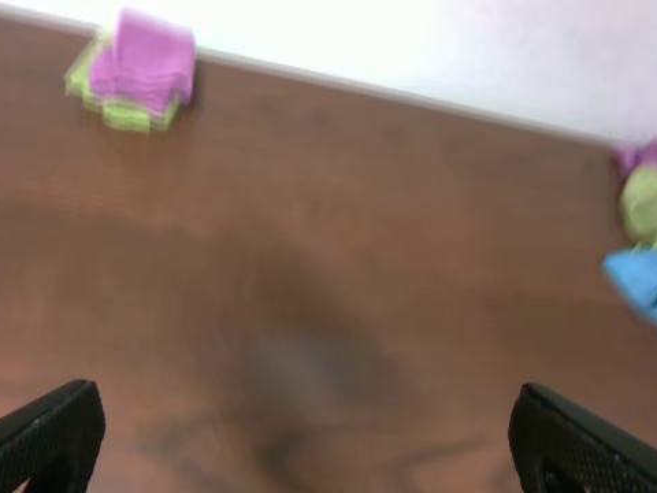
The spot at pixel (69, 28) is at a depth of 64.5 cm.
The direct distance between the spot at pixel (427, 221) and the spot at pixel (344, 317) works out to 18.8 cm.
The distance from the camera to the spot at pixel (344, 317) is 46.4 cm.
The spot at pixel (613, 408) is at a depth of 47.5 cm.
